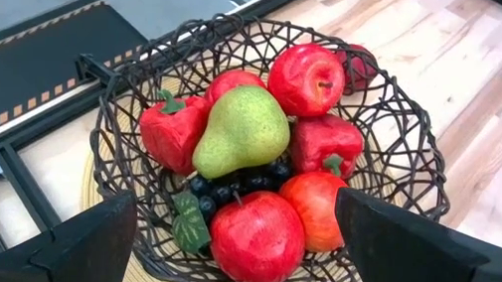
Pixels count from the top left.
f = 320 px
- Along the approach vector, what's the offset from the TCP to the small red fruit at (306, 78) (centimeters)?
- About 23.2 cm.
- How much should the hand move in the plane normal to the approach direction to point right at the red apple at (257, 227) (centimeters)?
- 3.0 cm right, 9.4 cm down.
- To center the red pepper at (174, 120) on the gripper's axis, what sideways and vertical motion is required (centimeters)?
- 4.2 cm left, 2.5 cm down.
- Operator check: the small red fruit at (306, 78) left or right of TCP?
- Right.
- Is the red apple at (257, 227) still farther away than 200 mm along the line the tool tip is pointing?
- No.
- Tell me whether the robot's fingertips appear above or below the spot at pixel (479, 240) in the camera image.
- Above.
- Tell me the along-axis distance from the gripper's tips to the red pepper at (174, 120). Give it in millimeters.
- About 199 mm.
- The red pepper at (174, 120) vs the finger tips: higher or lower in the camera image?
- Higher.
